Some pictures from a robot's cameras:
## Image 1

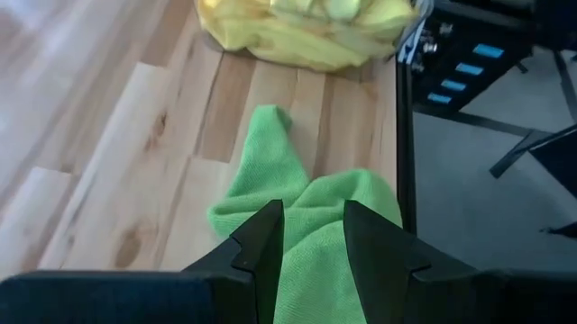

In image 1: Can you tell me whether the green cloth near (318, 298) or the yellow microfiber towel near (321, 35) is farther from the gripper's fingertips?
The yellow microfiber towel.
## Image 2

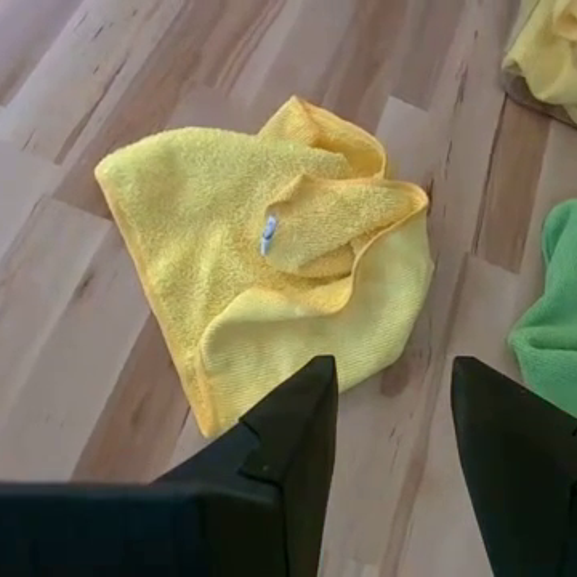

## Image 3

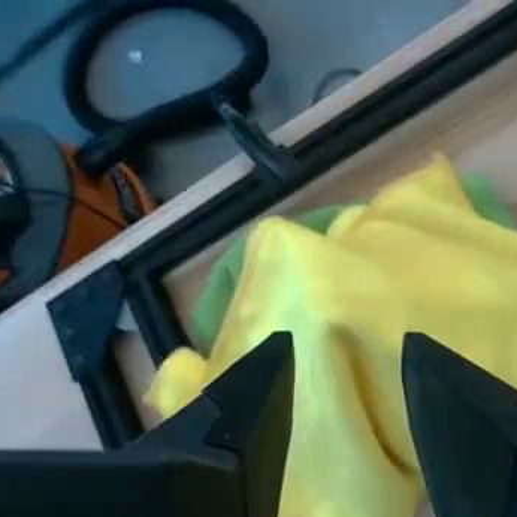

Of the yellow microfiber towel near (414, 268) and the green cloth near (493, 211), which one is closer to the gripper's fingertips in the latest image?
The yellow microfiber towel.
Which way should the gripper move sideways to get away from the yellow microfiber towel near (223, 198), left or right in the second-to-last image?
Right.
